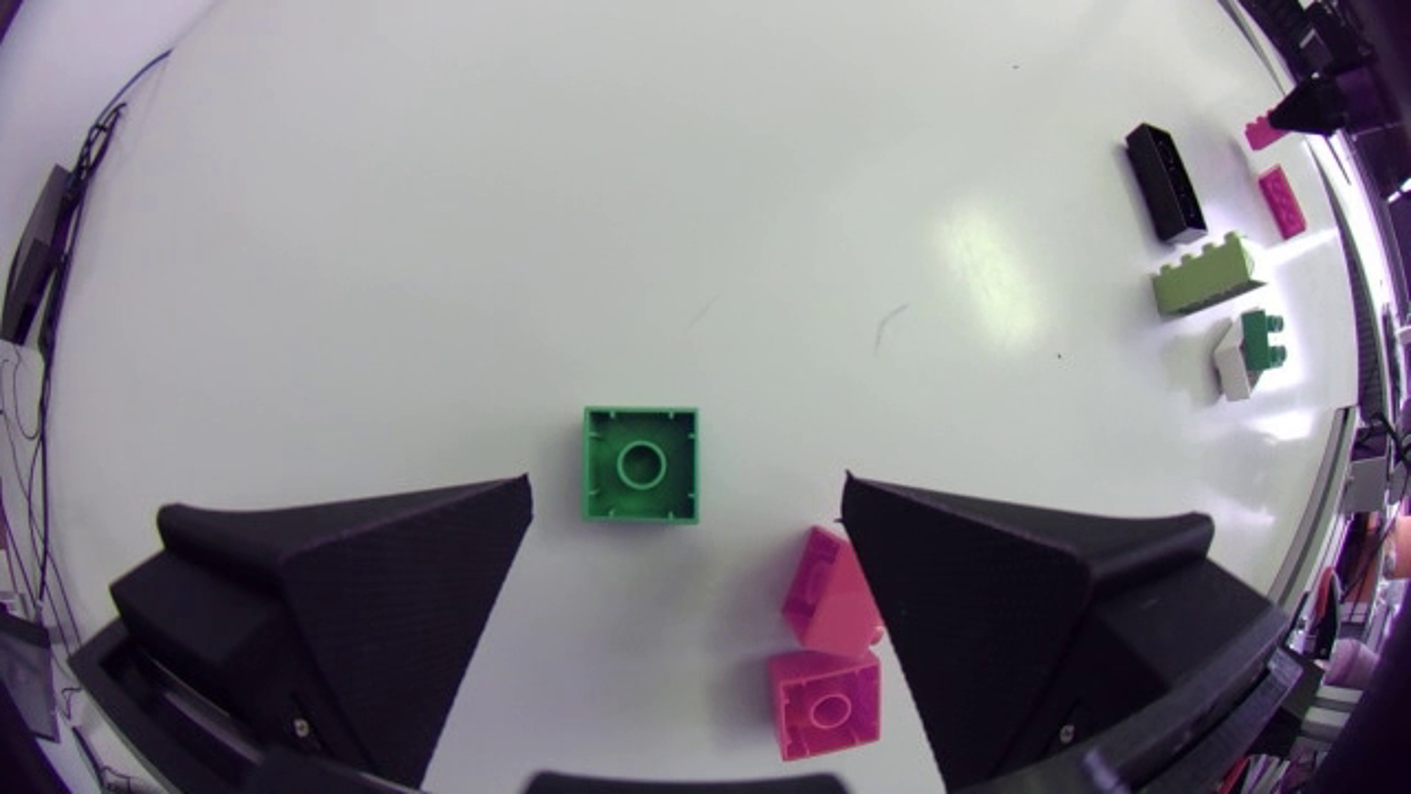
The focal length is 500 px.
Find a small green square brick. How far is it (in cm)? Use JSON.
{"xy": [640, 440], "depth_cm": 13.9}
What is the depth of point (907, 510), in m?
0.082
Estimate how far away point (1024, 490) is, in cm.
14.8
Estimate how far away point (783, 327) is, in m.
0.161
